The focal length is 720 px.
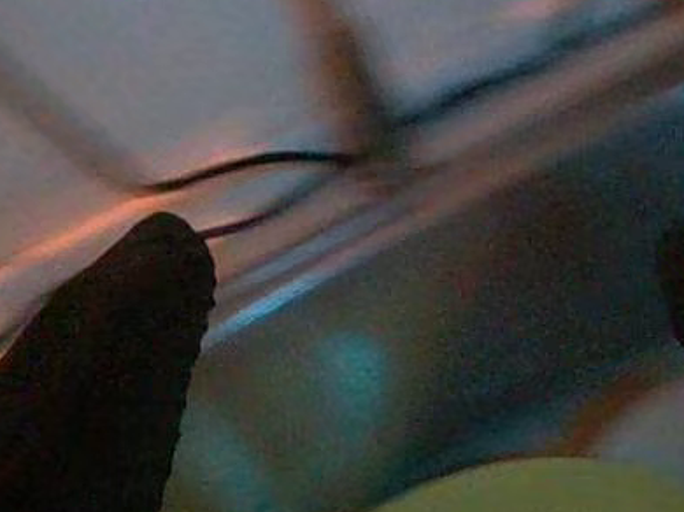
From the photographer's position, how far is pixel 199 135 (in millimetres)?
396

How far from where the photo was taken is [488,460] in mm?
409

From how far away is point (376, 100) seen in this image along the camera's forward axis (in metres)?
0.404

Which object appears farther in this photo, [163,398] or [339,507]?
[339,507]

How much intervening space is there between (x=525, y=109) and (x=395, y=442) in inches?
7.79

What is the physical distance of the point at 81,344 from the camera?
0.241 ft

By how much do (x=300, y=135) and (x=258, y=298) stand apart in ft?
0.352

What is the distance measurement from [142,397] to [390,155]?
329 mm

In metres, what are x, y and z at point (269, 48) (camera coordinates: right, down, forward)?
(-0.040, -0.115, 0.387)

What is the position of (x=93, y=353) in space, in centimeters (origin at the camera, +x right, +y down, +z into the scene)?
(-2.5, 1.0, 7.3)

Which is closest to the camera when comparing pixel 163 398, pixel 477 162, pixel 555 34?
pixel 163 398

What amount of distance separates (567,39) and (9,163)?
33.7 cm

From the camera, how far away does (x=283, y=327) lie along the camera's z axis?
347mm

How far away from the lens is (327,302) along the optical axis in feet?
1.151

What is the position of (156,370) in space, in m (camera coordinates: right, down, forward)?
(-0.021, 0.013, 0.085)

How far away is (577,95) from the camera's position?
1.274ft

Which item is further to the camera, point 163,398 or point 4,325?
point 4,325

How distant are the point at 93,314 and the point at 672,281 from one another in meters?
0.075

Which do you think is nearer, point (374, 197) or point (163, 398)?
point (163, 398)

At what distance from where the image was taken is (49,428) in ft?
0.216

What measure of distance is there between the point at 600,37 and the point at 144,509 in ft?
1.400

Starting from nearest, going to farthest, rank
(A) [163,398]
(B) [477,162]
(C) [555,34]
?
1. (A) [163,398]
2. (B) [477,162]
3. (C) [555,34]

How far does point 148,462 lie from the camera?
84mm
